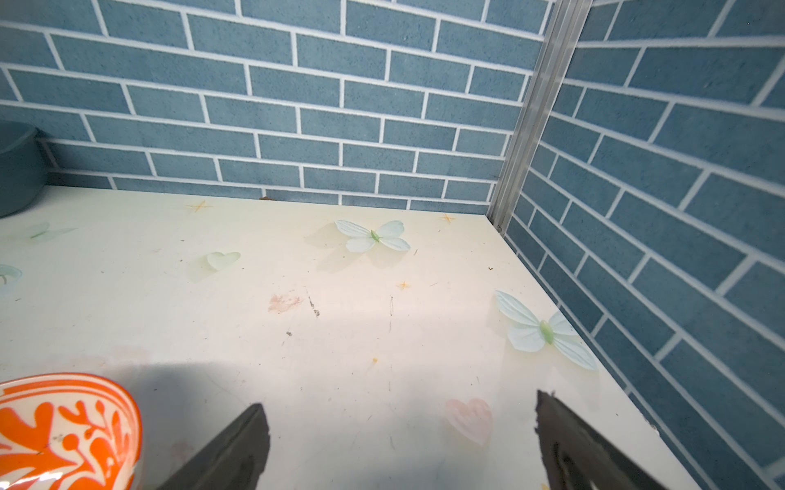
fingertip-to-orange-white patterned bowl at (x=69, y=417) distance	17.8 cm
